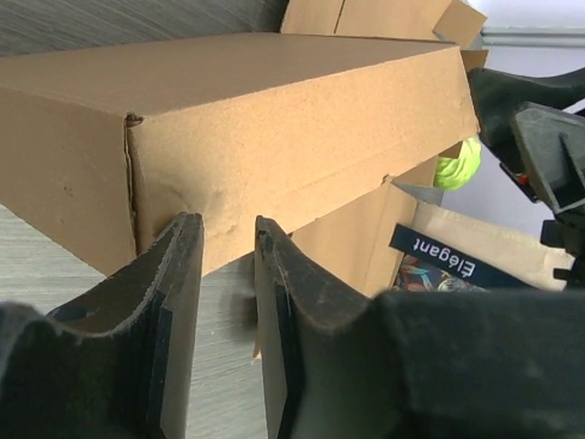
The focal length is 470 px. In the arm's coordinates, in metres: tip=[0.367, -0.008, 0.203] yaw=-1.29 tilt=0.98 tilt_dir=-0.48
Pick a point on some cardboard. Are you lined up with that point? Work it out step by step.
Cardboard: at (98, 144)
Spot straight below the gripper: (207, 217)
Offset right in the picture ~ -0.027 m
Offset up in the picture ~ 0.025 m
Picture right, in the arm's axes = (cos(yaw), sin(yaw)) = (cos(-1.29), sin(-1.29)) = (0.277, -0.961)
Picture up, in the arm's axes = (-sin(yaw), cos(yaw)) = (0.961, 0.277)
Move = offset right * picture right + offset up * picture up = -0.027 * (0.277, -0.961) + 0.025 * (0.961, 0.277) = (0.017, 0.033) m
Target = tip + move = (0.367, -0.008) + (0.017, 0.033) = (0.384, 0.025) m
Distance to move = sqrt(0.017**2 + 0.033**2) = 0.037 m
Lined up (within 0.02 m)? 0.037 >= 0.02, so no
